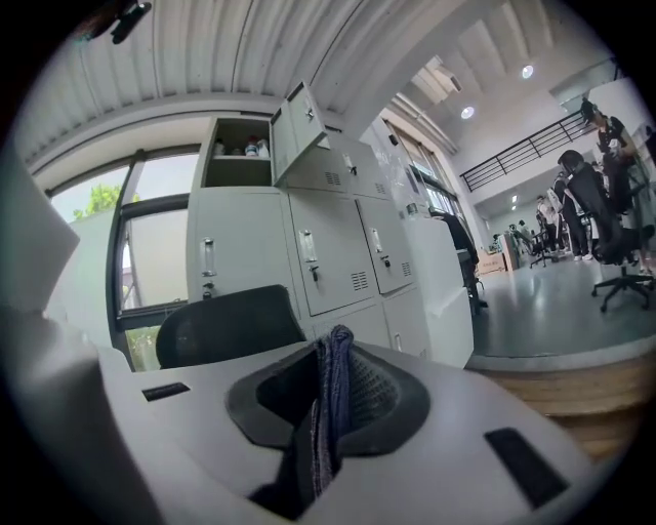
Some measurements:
Q1. How far does the camera sit from the point at 395,162?
A1. about 1.140 meters

Q2. What is the distance between the camera and the point at 229,310?
A2. about 0.275 meters

Q3. Of the two, the point at 465,234 and the point at 237,241, which is closest to the camera?
A3. the point at 237,241

Q4. Along the viewing direction, how far away is the point at 252,275?
A4. about 0.409 meters

Q5. Is the point at 405,125 less than 1.6 meters out from the lens?
A5. no

